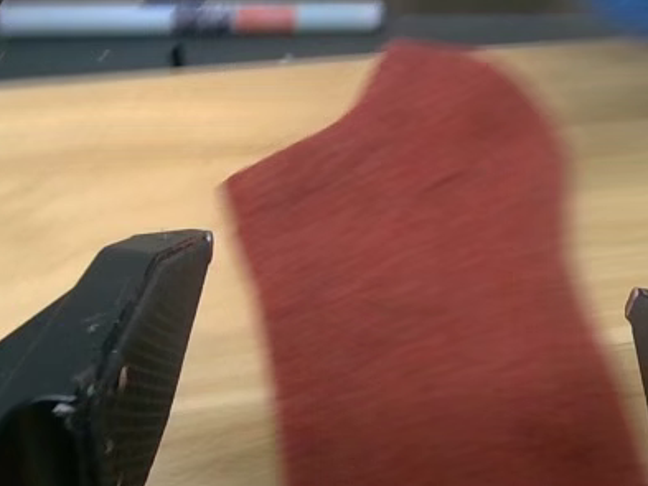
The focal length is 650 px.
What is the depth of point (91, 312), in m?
0.070
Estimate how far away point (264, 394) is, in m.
0.152
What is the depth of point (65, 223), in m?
0.187
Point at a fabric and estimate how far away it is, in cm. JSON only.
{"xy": [452, 427], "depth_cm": 14.2}
